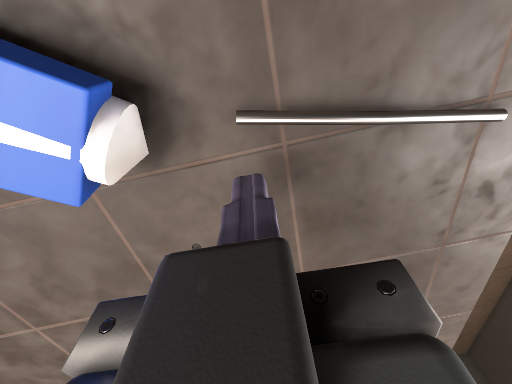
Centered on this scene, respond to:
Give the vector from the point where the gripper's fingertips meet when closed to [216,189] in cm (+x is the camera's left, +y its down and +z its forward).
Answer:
(3.1, -0.3, 4.4)

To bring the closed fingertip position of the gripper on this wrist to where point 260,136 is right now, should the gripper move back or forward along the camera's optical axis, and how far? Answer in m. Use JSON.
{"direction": "forward", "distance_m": 0.023}

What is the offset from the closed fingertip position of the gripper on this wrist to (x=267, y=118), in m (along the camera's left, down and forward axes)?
(-0.011, -0.051, 0.006)

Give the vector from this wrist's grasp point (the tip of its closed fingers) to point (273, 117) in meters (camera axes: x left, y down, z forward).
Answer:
(-0.015, -0.052, 0.006)

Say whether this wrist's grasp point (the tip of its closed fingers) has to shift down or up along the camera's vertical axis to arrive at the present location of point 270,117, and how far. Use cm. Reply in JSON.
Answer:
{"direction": "up", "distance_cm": 5.2}

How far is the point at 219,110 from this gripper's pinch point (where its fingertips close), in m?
0.063

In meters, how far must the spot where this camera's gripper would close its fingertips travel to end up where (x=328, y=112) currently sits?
0.078

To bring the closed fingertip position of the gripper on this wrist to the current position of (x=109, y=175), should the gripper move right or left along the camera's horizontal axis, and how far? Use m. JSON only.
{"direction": "left", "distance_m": 0.080}

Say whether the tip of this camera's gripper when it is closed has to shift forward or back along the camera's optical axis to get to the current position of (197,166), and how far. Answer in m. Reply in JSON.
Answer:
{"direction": "forward", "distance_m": 0.031}

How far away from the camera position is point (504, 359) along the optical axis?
1892mm

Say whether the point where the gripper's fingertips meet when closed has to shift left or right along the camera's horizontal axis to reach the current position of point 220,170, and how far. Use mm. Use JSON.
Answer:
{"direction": "left", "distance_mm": 26}

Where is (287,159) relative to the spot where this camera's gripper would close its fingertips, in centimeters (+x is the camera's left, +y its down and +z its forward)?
(-2.8, -2.7, 3.5)

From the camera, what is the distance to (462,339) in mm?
2141

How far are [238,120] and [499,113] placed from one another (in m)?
0.196

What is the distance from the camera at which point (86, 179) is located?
13.5 cm

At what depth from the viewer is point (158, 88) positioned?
158mm

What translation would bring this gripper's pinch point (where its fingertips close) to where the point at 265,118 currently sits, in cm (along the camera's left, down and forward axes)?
(-0.9, -5.1, 0.6)

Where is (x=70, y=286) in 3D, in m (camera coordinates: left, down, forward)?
(0.193, 0.098, 0.248)
